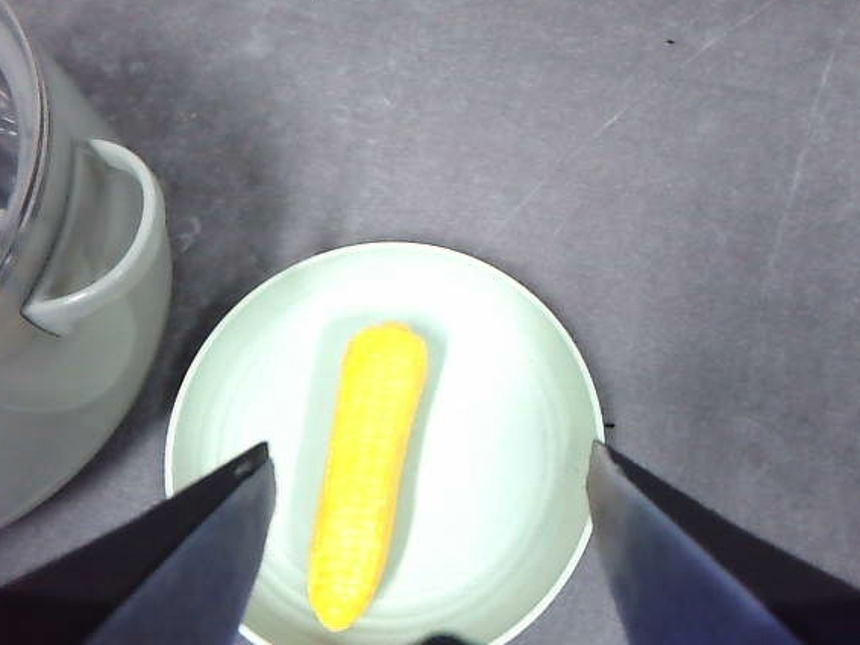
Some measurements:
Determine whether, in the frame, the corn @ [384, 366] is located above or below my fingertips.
The corn @ [384, 366] appears above the fingertips in the frame.
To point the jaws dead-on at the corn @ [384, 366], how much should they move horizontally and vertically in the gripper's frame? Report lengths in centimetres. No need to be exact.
It's 2 centimetres left and 6 centimetres down.
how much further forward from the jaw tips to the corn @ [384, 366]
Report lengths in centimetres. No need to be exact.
About 17 centimetres along the axis.
